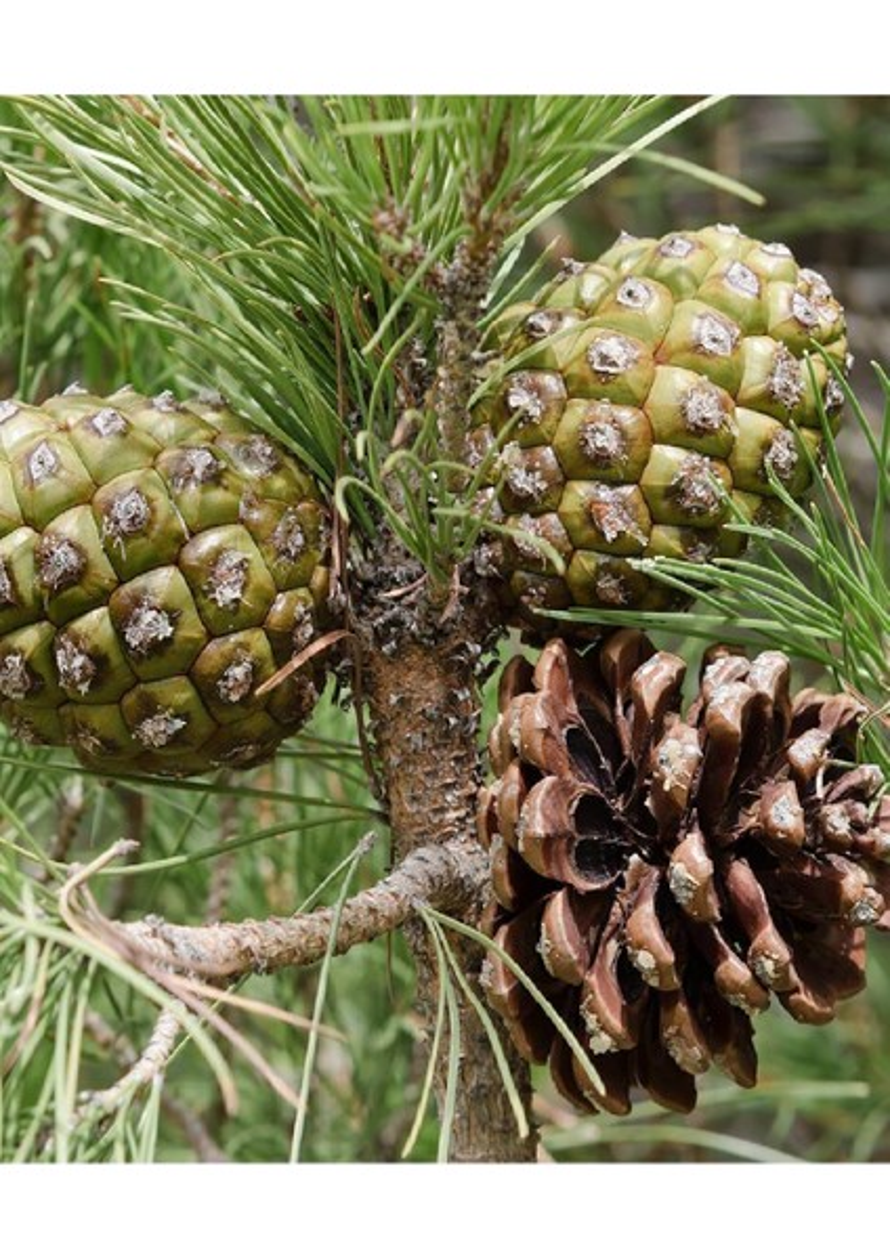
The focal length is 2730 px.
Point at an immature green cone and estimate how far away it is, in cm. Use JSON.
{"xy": [651, 414], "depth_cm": 57.8}
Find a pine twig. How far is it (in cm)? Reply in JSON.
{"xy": [301, 930], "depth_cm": 55.8}
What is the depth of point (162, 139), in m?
0.58
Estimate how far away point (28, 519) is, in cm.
57.4
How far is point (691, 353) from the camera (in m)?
0.58
